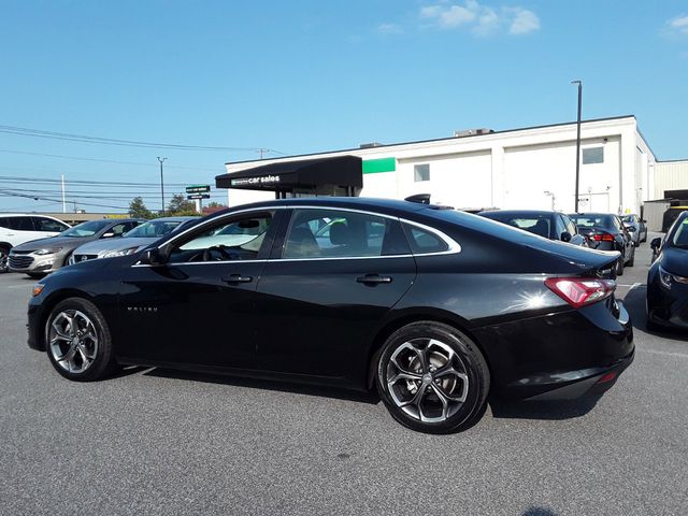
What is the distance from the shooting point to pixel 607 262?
3.80 metres

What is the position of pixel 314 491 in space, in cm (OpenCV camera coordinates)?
(-15, 122, 297)

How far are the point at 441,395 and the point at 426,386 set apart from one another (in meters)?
0.11

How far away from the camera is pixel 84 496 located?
2945 millimetres

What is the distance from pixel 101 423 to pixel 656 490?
3.46m

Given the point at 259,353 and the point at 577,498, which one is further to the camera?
the point at 259,353

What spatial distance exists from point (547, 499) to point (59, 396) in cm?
374

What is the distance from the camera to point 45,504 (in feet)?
9.41

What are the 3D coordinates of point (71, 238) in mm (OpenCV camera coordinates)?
(-6682, -488, 13914)

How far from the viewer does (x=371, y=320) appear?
3.77 m

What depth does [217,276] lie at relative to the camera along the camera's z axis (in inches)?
169

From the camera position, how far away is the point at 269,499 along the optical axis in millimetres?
2896

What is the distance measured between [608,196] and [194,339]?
35614 mm

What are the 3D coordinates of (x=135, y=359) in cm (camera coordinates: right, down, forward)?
(-171, 84, 467)

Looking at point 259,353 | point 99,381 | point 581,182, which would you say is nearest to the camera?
point 259,353

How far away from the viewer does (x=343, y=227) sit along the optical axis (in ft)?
13.6

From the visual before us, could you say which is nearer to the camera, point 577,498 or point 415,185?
point 577,498

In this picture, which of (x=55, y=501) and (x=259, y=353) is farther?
(x=259, y=353)

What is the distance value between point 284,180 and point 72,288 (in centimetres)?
2210

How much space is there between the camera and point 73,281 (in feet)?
16.0

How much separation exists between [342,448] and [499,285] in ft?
4.60

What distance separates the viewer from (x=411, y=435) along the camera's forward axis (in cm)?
368

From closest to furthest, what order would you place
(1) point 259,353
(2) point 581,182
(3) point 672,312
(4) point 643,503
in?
(4) point 643,503 < (1) point 259,353 < (3) point 672,312 < (2) point 581,182
